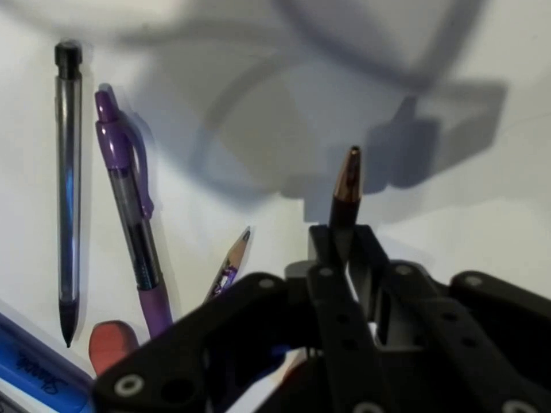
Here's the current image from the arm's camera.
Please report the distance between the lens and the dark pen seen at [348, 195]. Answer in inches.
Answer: 6.1
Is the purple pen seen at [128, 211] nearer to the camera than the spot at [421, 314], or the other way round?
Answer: spot at [421, 314]
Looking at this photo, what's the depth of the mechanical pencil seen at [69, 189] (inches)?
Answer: 6.7
